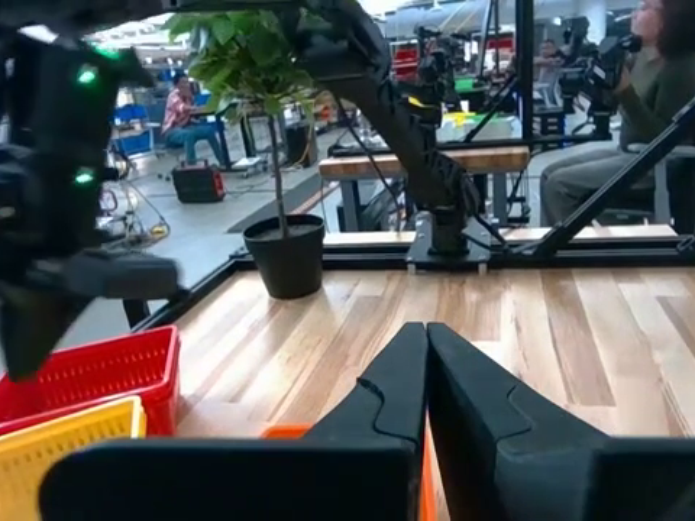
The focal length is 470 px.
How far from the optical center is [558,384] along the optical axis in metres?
0.437

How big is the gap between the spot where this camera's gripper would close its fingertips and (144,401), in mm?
352

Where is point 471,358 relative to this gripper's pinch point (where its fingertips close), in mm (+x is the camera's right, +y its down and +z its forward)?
(2, -3, -26)

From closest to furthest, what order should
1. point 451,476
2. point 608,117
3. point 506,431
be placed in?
point 506,431
point 451,476
point 608,117

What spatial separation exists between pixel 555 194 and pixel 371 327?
5.330 ft

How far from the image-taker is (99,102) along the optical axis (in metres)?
0.262

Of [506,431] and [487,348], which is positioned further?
[487,348]

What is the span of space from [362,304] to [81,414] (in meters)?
0.373

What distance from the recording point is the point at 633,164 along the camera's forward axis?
59.8 centimetres

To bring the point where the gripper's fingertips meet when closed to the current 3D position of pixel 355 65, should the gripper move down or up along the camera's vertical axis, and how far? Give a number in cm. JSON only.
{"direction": "up", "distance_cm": 22.9}

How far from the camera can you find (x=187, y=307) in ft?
2.356

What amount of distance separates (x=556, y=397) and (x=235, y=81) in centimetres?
49.4

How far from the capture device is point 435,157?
0.640m

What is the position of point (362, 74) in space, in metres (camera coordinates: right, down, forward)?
(0.018, -0.202, 0.510)

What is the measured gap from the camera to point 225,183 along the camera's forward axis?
5.560 m

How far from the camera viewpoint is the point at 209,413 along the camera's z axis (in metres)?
0.480

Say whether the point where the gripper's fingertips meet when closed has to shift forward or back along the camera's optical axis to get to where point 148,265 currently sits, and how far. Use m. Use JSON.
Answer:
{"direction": "forward", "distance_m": 0.189}

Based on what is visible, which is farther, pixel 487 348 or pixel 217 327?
pixel 217 327

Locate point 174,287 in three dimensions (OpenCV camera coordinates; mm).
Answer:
(-107, 17, 304)

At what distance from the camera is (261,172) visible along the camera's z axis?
19.190 feet

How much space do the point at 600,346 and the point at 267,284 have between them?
0.455m

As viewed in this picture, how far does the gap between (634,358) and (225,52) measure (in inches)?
21.68

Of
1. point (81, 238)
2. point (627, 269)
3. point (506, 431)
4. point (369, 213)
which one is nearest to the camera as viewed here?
point (506, 431)

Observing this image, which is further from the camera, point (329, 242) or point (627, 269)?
point (329, 242)

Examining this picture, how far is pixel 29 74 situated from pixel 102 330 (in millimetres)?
2850

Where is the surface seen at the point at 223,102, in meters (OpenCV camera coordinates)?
(-0.152, -0.196, 0.596)

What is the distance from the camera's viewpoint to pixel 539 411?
0.062 metres
